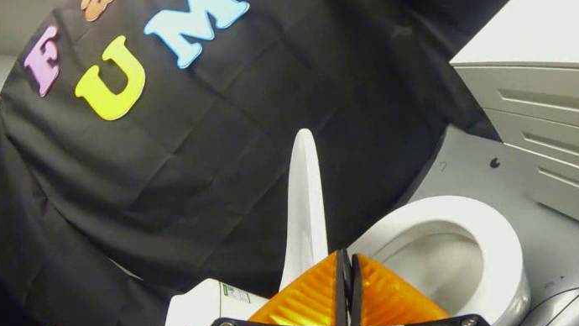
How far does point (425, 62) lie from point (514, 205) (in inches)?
30.65

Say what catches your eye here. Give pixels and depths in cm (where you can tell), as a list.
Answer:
- white toilet lid (305,203)
- grey floor (564,245): 41.0 cm
- white tank (200,316)

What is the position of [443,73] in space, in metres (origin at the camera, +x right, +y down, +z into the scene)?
(0.665, -0.452, 1.012)

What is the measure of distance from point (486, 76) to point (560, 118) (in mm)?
148

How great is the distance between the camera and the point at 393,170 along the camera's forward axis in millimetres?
1136

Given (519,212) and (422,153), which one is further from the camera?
(422,153)

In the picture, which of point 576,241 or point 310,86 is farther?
point 310,86

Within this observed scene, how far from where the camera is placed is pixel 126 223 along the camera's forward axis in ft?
3.222

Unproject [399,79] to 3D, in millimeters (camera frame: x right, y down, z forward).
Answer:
(465, -416, 1071)

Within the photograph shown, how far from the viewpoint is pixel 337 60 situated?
1003 mm

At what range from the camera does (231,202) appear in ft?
3.372

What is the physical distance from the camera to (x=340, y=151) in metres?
1.064

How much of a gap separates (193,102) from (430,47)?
998 millimetres

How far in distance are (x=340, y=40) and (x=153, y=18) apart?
0.796 m

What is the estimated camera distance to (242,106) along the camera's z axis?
0.981 meters

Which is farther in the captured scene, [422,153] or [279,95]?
[422,153]

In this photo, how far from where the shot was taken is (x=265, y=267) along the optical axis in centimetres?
108.9

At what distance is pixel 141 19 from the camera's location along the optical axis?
0.867 metres
